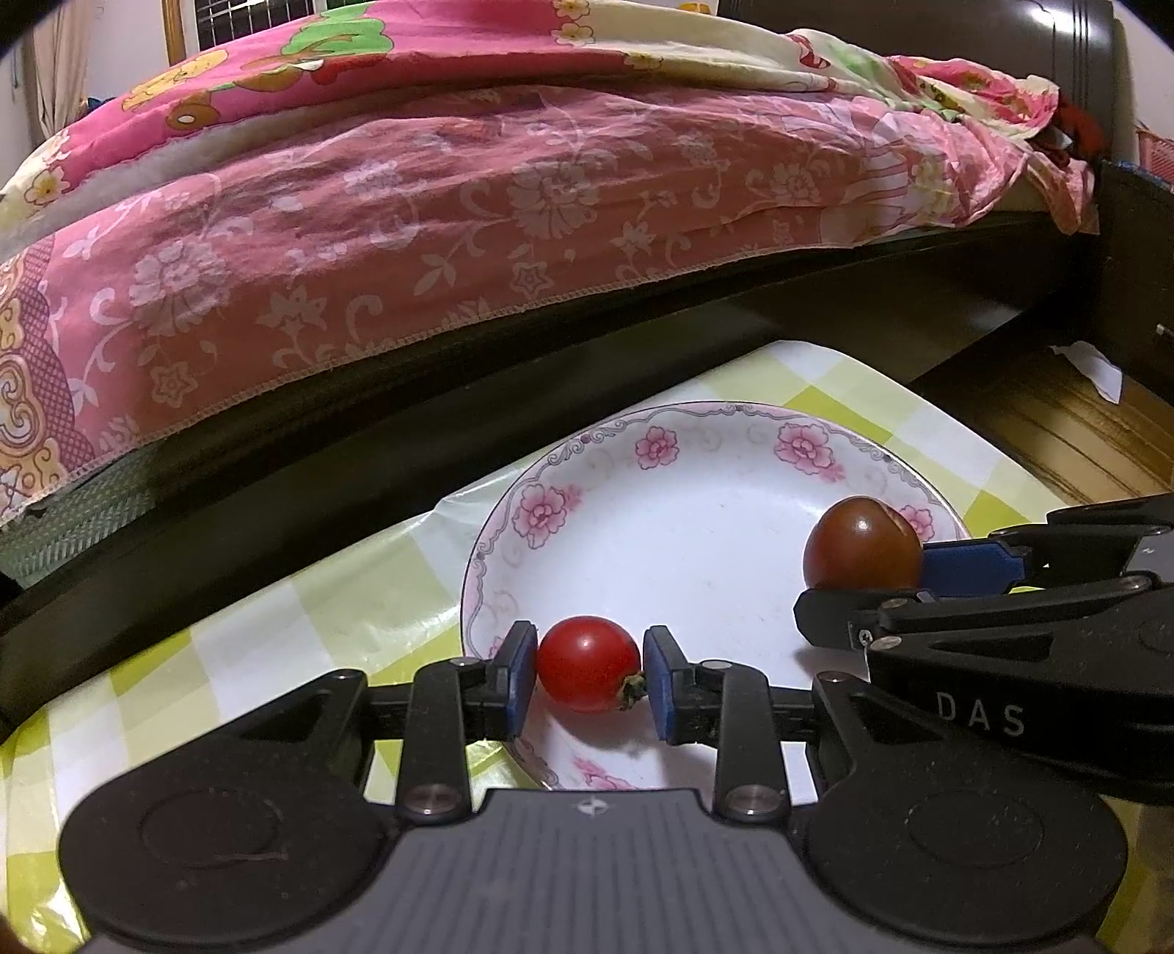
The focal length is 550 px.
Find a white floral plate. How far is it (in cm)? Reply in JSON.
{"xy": [674, 514], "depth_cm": 22.0}
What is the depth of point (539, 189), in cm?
20.5
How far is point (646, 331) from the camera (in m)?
0.258
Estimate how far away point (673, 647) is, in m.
0.130
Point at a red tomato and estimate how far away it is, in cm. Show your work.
Position in the image: (588, 664)
Endpoints: (582, 616), (594, 712)
Span in the image = √((594 − 582)² + (712 − 616)²) = 97 px
Actual span ≈ 2.6 cm
Depth = focal length × actual span ÷ span in the image = 550 × 2.6 ÷ 97 = 14.7 cm
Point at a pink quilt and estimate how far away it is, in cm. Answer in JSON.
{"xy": [467, 200], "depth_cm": 19.3}
